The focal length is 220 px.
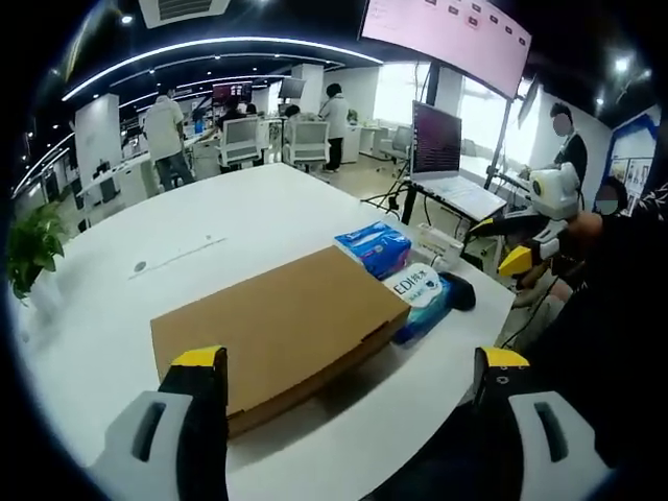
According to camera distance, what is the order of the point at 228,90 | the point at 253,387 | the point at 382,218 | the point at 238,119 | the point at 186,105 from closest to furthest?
the point at 253,387 < the point at 382,218 < the point at 238,119 < the point at 228,90 < the point at 186,105

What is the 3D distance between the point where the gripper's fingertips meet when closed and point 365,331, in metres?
0.11

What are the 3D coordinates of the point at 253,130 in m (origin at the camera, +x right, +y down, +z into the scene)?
(-1.100, -1.445, 2.127)

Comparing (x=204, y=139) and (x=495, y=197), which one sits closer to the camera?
(x=495, y=197)

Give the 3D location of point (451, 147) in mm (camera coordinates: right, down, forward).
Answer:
(388, -395, 684)

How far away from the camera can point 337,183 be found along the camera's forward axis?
3.01m

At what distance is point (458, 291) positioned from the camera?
371 mm

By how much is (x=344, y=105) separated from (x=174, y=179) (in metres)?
2.61

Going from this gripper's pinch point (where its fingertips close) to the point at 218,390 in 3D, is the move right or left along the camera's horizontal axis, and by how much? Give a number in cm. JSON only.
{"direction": "left", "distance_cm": 5.3}

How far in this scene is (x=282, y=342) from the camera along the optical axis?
0.665 feet

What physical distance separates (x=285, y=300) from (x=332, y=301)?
0.06 metres

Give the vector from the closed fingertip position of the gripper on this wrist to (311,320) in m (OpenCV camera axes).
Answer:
(-0.035, 0.022, 0.104)

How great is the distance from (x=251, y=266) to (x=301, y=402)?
0.29 meters

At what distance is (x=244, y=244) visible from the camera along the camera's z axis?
18.72 inches

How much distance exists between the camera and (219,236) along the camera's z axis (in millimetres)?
494

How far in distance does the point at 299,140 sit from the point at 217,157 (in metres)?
1.15

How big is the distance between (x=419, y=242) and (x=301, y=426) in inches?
17.23

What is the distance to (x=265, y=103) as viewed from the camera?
15.817ft

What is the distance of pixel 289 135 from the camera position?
7.985ft

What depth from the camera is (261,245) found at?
18.87 inches

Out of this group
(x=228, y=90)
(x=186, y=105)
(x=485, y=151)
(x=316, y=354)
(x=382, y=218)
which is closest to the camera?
(x=316, y=354)

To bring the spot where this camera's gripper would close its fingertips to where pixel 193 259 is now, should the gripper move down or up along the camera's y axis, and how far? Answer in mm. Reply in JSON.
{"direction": "up", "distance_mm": 39}

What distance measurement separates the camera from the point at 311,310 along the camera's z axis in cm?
24.0

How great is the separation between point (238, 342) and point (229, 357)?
0.02m

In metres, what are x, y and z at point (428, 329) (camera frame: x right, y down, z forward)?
(0.136, 0.126, 0.336)

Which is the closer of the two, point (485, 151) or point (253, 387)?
point (253, 387)

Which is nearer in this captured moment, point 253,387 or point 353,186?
point 253,387
